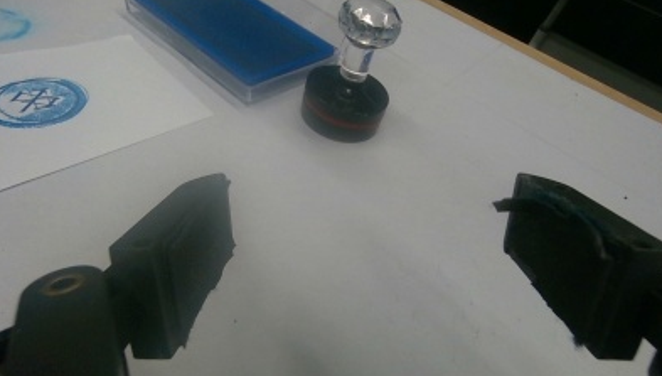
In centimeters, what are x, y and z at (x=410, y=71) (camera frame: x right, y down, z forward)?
(6.7, -9.9, 30.8)

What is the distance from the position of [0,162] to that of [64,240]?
0.178ft

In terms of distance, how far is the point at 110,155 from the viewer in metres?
0.181

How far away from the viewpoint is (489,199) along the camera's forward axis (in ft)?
0.725

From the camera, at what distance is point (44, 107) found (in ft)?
0.633

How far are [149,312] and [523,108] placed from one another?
326mm

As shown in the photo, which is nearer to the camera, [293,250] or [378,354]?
[378,354]

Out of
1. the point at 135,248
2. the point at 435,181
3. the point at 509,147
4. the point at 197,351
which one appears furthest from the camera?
the point at 509,147

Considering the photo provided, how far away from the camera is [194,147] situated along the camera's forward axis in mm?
197

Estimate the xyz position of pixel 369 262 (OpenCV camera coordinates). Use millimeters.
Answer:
(18, 35, 172)

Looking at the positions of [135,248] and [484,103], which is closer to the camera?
[135,248]

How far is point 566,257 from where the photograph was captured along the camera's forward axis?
0.075m

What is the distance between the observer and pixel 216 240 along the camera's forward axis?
0.285ft

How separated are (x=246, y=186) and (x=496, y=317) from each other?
0.135 metres

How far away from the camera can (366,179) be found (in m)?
0.209

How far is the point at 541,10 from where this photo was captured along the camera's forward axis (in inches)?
55.72

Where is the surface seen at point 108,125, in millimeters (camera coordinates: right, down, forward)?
(-117, -33, 194)

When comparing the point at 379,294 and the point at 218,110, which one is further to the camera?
the point at 218,110

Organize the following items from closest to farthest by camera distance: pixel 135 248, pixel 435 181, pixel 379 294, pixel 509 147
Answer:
pixel 135 248, pixel 379 294, pixel 435 181, pixel 509 147

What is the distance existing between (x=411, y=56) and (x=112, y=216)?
272 millimetres

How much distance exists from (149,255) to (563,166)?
28.6 centimetres

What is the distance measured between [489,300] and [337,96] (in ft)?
0.441

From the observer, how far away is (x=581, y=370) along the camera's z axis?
15.9cm
